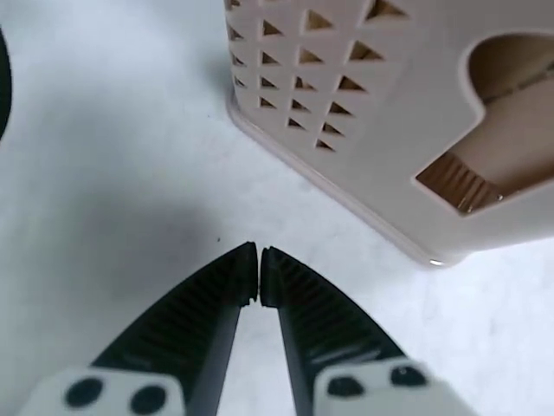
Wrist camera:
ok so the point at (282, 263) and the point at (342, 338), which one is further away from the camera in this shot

point at (282, 263)

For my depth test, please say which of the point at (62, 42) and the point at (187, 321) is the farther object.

point at (62, 42)

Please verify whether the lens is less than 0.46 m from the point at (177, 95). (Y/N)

Y

